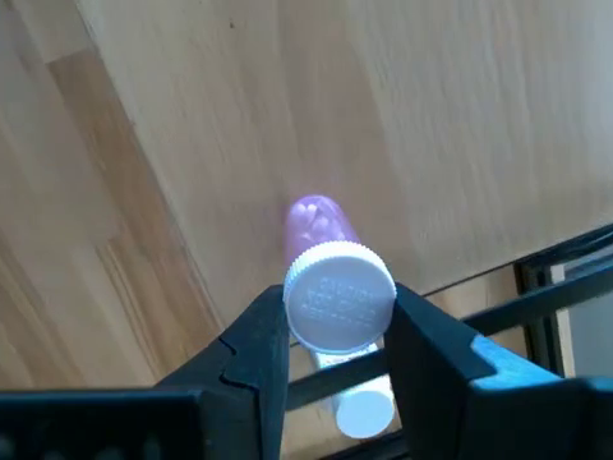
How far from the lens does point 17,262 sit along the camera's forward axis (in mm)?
287

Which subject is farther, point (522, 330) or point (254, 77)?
point (522, 330)

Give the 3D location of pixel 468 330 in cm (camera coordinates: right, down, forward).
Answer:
(3.0, 1.9, 7.9)

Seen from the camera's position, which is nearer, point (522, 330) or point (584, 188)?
point (584, 188)

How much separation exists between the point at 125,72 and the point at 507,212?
149 mm

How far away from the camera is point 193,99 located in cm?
13.6

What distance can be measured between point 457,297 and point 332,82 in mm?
266

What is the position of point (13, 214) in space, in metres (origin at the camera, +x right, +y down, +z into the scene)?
(-0.201, -0.011, 0.277)

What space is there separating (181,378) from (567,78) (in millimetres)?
168

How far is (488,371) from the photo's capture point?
0.063 metres

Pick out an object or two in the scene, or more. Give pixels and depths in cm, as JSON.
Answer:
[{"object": "pink bottle", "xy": [335, 288], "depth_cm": 9.5}]

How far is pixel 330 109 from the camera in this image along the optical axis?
0.144 meters

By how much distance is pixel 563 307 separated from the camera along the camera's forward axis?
143 mm

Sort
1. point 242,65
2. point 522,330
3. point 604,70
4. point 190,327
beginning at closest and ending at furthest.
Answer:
1. point 242,65
2. point 604,70
3. point 190,327
4. point 522,330

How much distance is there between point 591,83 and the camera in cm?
15.6

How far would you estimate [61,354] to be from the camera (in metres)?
0.314

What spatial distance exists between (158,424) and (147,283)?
294 millimetres

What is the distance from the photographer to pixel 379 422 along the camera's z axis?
0.273 meters
